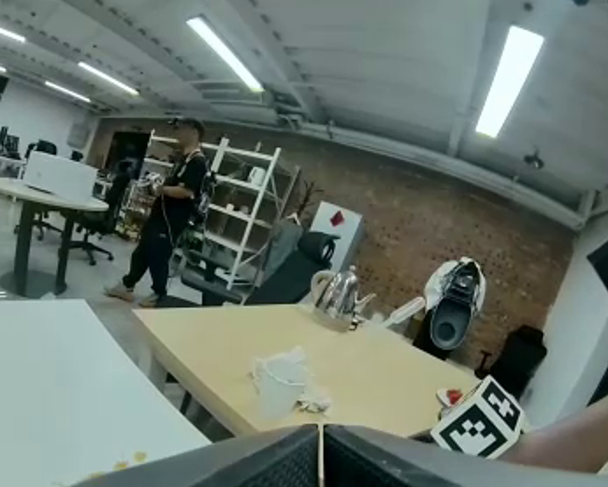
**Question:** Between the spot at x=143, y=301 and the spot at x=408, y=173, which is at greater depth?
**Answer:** the spot at x=408, y=173

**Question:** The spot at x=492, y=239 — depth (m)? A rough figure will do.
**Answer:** 2.9 m

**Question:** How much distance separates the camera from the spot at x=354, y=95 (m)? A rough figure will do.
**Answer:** 3.2 m

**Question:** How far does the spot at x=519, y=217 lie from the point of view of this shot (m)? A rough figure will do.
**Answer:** 2.8 m

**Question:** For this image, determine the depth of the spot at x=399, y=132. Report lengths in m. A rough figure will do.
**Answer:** 3.6 m

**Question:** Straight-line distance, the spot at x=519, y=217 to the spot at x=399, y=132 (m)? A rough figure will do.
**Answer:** 1.9 m

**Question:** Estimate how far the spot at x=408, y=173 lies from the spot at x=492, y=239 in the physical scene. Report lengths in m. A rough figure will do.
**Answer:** 1.4 m

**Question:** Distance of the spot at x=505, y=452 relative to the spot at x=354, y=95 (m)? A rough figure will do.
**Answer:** 3.7 m

